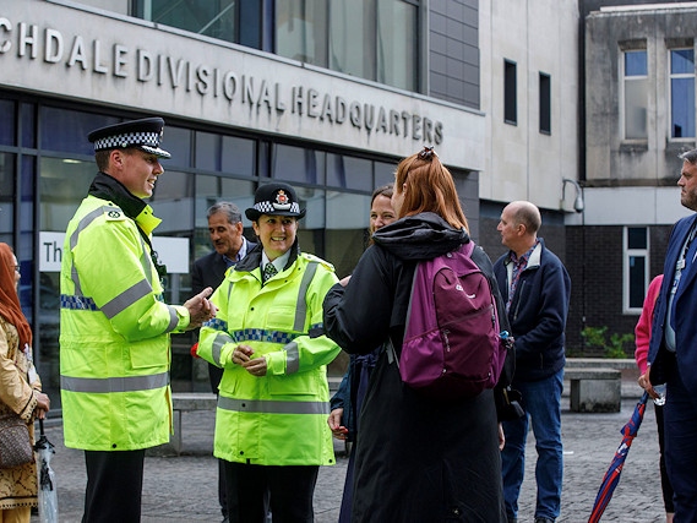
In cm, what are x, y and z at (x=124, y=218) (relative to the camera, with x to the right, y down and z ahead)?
(-95, -18, 503)

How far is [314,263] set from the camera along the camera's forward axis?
6112 millimetres

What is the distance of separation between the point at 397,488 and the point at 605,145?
84.1ft

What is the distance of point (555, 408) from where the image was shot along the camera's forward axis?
7.88 meters

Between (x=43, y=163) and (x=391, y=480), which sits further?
(x=43, y=163)

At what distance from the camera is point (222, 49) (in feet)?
52.7

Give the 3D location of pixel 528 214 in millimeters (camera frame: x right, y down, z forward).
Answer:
(1198, -310, 7934)

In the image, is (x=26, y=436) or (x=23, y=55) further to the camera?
(x=23, y=55)

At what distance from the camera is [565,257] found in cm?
2932

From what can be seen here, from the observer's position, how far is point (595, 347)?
27.9 m

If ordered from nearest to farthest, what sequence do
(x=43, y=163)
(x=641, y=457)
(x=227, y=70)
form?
(x=641, y=457)
(x=43, y=163)
(x=227, y=70)

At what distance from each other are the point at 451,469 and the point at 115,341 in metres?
1.56

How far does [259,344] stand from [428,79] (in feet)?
52.2

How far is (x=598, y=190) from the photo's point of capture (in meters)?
28.9

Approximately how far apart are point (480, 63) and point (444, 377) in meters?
20.5

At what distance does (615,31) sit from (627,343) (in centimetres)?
757

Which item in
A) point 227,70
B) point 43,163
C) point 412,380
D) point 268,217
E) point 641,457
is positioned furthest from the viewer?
point 227,70

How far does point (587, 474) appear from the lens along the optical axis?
1021 centimetres

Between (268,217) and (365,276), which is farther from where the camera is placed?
(268,217)

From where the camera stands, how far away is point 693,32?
93.3 feet

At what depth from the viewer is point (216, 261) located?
8798mm

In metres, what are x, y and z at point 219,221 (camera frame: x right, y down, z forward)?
(-0.91, -0.29, 8.46)

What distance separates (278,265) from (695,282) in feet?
7.01
